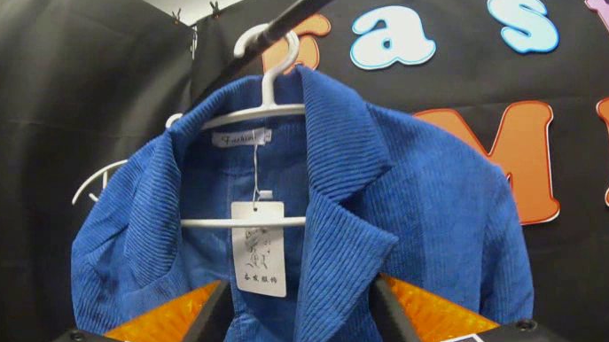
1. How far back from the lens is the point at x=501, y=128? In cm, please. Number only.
54
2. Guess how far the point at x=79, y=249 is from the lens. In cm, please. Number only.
20
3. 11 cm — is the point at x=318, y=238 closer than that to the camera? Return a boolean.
false
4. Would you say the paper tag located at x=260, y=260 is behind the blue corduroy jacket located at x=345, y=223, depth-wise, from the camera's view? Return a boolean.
true
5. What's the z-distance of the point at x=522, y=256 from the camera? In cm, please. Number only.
17
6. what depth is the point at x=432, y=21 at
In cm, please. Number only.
64
